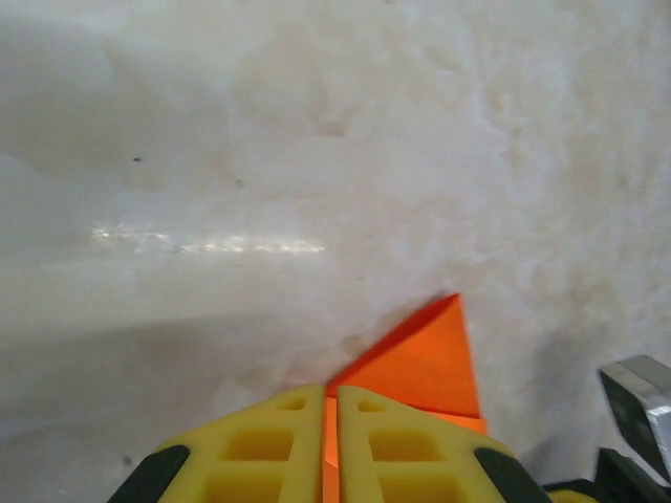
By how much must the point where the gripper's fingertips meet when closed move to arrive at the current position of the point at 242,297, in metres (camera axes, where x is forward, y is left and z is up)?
(0.019, 0.024, 0.023)

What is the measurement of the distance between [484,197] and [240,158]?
111mm

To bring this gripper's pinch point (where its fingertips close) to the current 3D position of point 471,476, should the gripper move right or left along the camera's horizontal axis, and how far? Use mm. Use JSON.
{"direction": "right", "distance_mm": 19}

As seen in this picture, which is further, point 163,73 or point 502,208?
point 502,208

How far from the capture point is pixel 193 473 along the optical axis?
5.8cm

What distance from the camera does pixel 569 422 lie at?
0.836ft

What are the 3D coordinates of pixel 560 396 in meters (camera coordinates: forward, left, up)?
(0.242, -0.137, -0.084)

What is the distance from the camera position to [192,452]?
0.06 meters

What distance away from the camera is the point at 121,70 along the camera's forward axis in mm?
89

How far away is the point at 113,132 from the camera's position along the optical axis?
90 millimetres

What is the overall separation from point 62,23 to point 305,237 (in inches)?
2.93

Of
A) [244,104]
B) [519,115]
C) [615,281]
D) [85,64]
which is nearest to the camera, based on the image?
[85,64]

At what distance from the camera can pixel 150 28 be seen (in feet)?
0.30

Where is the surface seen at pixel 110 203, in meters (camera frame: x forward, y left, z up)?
(0.091, 0.048, 0.011)

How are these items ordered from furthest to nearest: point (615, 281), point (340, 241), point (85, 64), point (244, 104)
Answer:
point (615, 281) > point (340, 241) > point (244, 104) > point (85, 64)

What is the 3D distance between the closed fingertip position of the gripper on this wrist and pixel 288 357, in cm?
3.3

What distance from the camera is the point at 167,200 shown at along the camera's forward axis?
98 millimetres

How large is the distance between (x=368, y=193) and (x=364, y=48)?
45 millimetres

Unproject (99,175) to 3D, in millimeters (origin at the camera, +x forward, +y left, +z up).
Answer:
(89, 50, 17)

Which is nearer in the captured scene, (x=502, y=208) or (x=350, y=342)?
(x=350, y=342)

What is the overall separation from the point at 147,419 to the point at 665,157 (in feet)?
1.24

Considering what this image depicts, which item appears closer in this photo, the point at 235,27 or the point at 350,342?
the point at 235,27

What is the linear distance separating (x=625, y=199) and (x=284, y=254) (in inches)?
10.11

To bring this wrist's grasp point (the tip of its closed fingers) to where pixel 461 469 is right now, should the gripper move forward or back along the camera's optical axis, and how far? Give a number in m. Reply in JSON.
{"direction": "back", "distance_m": 0.035}

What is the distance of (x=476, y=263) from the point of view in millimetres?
175

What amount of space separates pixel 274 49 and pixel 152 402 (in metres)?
0.10

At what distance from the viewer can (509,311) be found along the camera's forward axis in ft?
0.64
